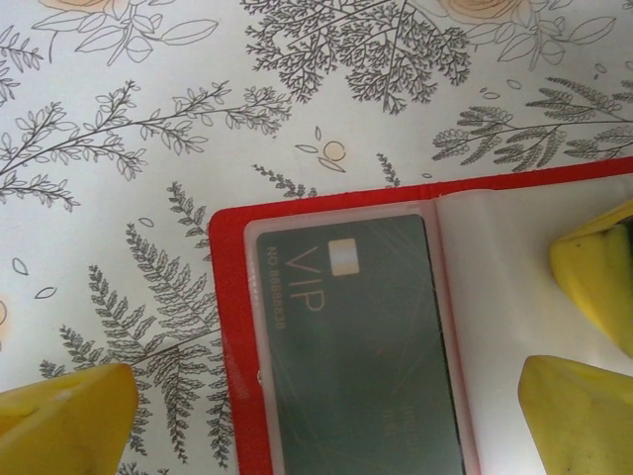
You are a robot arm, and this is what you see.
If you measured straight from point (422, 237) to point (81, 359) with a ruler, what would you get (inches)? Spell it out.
Five inches
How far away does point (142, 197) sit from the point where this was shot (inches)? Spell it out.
Five inches
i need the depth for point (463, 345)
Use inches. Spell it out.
Five inches
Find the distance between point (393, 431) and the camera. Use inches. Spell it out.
Five inches
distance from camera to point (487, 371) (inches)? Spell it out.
Five inches
